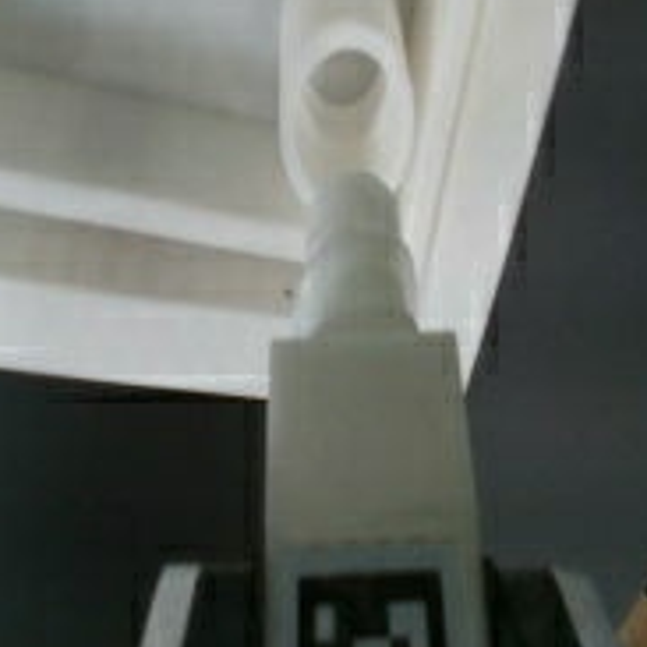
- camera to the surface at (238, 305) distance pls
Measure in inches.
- 6.2 inches.
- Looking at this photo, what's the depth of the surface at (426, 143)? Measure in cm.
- 14.5 centimeters.
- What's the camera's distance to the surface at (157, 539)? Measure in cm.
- 23.8 centimeters.
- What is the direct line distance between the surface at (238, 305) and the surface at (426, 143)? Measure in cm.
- 5.7 centimeters.
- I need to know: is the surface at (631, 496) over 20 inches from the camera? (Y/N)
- N.
